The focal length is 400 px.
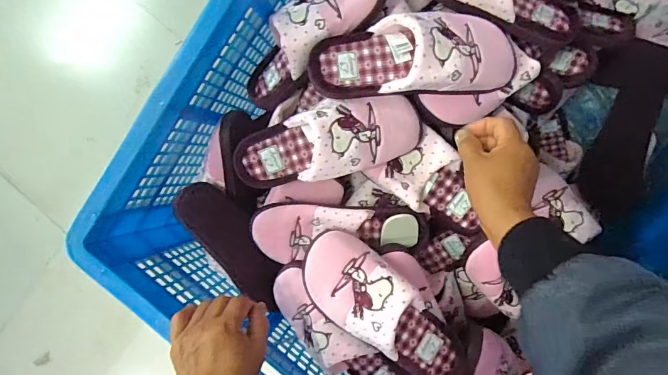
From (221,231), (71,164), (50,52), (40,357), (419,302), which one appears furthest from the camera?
(71,164)

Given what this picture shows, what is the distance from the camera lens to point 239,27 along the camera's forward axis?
0.478 m

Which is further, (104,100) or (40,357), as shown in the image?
(104,100)

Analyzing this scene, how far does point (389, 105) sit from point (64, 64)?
4.125ft

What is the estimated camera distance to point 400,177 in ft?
1.778

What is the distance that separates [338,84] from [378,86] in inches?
1.91

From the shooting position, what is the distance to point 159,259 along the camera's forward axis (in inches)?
21.46

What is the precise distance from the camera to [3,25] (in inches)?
44.22

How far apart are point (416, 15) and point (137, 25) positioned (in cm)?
127.2

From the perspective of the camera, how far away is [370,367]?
0.561 meters

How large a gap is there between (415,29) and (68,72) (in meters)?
1.308

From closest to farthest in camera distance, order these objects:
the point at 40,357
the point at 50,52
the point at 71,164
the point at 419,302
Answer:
the point at 419,302 → the point at 40,357 → the point at 50,52 → the point at 71,164

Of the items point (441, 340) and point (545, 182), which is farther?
point (545, 182)

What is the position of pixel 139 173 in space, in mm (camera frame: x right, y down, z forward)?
(-236, -17, 488)

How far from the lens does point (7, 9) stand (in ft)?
3.660

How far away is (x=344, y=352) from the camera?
0.511 metres

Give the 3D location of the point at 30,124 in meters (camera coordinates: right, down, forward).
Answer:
(-0.966, -0.201, 1.278)

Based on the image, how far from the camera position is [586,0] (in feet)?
2.019

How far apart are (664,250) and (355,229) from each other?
0.490 metres

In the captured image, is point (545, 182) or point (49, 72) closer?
point (545, 182)

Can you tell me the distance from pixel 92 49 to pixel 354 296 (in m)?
1.318

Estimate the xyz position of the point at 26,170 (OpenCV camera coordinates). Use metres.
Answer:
(-0.980, -0.055, 1.281)

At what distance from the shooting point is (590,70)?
581 millimetres
